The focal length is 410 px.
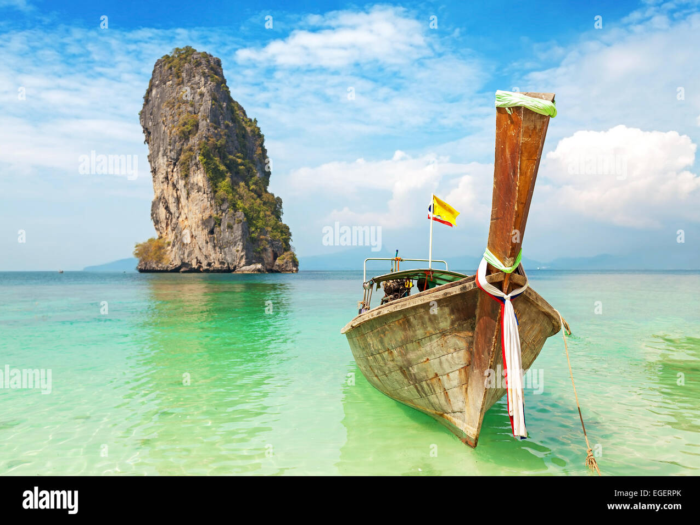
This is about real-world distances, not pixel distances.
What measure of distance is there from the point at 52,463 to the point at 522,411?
6.08m

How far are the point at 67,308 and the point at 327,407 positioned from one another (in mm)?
24256

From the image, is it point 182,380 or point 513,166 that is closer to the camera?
point 513,166

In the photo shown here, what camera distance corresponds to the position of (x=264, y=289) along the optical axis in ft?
136

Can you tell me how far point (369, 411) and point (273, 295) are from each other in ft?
92.2

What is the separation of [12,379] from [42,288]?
4895 centimetres

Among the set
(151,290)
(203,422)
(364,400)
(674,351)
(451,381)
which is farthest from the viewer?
(151,290)

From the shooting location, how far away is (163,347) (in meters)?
13.2

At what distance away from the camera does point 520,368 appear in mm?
4814

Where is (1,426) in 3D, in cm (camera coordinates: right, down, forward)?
(-570, 269, 669)

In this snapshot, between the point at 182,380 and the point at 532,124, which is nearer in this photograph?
the point at 532,124

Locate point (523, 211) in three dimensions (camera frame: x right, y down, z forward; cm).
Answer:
(181, -53, 424)

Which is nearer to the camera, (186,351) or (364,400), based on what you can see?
(364,400)

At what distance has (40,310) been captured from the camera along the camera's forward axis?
23.8 metres

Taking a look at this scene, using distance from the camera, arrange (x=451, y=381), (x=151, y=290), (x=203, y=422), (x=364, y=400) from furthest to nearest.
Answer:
(x=151, y=290) > (x=364, y=400) > (x=203, y=422) > (x=451, y=381)

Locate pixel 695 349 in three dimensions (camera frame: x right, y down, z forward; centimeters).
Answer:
(1066, 269, 1250)

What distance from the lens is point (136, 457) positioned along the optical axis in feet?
18.1

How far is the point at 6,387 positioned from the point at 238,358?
5.12 meters

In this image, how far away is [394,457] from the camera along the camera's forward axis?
5.46 meters

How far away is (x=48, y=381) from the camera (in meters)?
9.32

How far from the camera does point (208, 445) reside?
5864mm

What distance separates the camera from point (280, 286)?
48.0 meters

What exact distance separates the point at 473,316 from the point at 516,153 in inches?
81.5
